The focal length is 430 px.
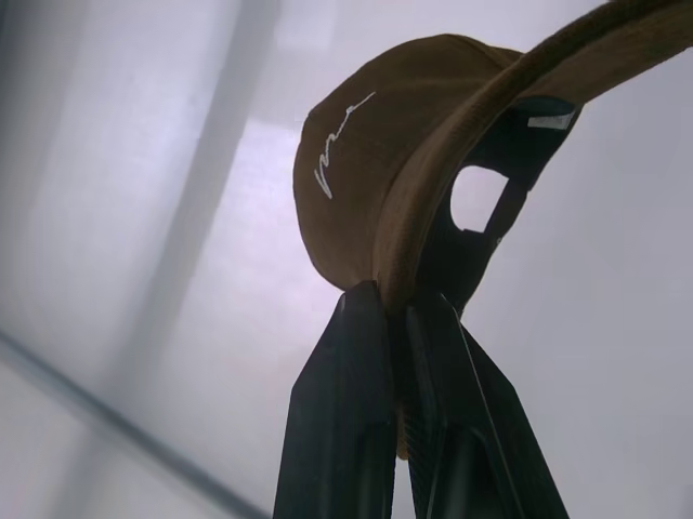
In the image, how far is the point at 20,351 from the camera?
0.924 meters

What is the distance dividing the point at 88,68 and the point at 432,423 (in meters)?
1.012

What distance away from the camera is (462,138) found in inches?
3.17

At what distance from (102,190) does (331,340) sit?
0.892 meters

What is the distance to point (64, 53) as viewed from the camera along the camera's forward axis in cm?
85.4

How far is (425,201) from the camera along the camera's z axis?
0.083m

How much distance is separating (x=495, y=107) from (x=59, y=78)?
41.49 inches

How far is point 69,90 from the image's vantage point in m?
0.849

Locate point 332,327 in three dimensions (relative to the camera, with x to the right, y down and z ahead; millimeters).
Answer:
(-2, 12, 79)

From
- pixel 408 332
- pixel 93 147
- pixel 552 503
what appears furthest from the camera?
pixel 93 147

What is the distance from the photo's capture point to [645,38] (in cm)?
7.5

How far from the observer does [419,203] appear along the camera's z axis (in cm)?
8.4

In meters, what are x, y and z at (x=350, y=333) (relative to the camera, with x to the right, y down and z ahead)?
(0.001, 0.013, 0.075)

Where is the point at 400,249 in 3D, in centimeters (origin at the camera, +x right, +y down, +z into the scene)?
(1.1, -0.2, 8.5)

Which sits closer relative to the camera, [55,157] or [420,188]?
[420,188]

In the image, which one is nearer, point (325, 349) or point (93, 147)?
point (325, 349)

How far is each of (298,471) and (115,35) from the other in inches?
38.50

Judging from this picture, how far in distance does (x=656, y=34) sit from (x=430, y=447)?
0.267 ft

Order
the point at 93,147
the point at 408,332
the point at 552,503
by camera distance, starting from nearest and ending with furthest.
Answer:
the point at 552,503 → the point at 408,332 → the point at 93,147

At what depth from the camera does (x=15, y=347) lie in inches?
36.54

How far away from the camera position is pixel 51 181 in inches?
34.35

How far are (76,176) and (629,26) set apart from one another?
981 millimetres
